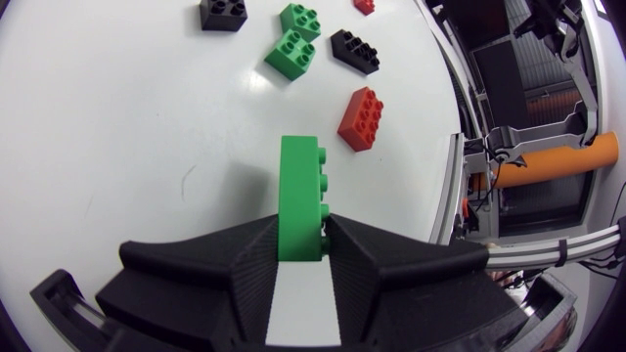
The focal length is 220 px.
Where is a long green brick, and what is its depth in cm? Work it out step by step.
Pixel: (303, 213)
Opposite edges: (303, 137), (303, 260)
Size in pixels = 260 - 137 = 123 px
Real size ~ 6.3 cm
Depth = focal length * real size / size in pixels = 220 * 6.3 / 123 = 11.3 cm
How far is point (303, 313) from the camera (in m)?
0.150
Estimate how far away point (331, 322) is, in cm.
15.8
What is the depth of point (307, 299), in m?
0.154
